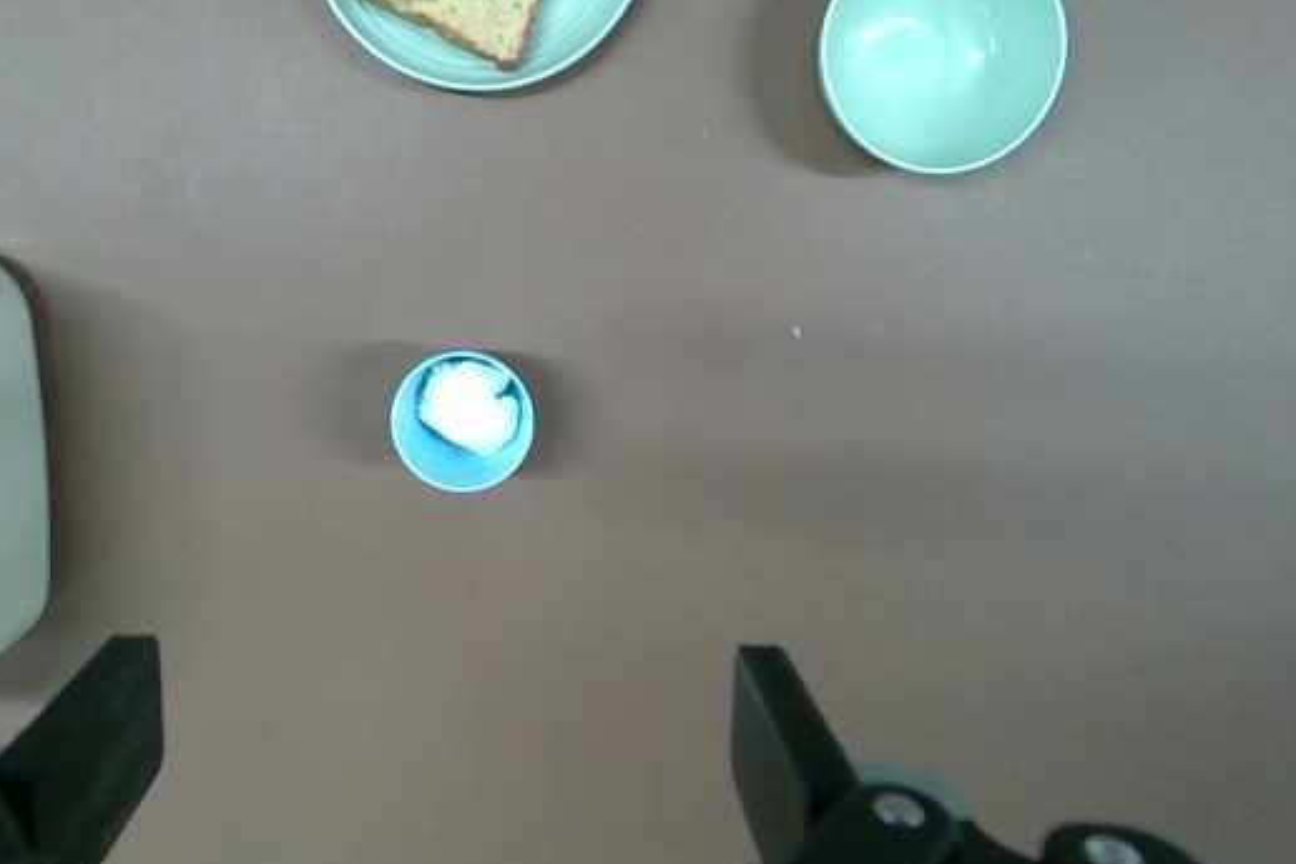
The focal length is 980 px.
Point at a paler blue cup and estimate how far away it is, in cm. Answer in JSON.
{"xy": [438, 463], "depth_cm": 55.2}
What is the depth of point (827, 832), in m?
0.10
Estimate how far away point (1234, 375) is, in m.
0.60
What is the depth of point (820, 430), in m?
0.61
